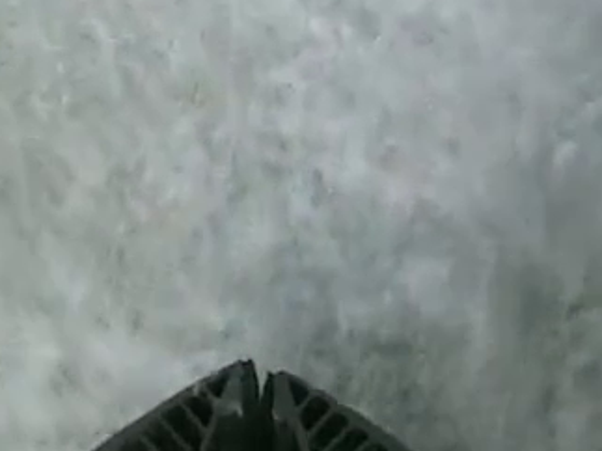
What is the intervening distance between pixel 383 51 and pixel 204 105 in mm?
35

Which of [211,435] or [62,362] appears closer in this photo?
[211,435]

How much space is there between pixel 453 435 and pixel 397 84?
6.4cm

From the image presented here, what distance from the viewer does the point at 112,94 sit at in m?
0.154

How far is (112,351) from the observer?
0.145 meters

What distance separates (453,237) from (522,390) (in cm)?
2.9

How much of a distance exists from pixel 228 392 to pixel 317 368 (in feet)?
0.082

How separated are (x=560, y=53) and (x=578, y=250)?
0.123 feet

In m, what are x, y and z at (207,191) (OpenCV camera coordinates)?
(-0.017, -0.006, 0.151)

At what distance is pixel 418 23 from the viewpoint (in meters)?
0.158

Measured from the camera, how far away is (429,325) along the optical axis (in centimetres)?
14.6

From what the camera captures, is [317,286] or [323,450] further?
[317,286]

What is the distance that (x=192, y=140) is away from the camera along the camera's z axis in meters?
0.153

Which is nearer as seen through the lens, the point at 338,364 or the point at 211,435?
the point at 211,435

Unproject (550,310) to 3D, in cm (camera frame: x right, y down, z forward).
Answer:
(4.4, 1.5, 14.7)

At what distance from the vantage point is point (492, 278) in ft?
0.485

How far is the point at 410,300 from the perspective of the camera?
14.7cm

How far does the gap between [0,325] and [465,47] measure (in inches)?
3.81

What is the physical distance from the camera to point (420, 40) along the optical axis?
157 millimetres

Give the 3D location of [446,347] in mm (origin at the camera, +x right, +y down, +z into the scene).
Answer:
(25, 21, 145)

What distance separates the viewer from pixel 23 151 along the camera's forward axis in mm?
152
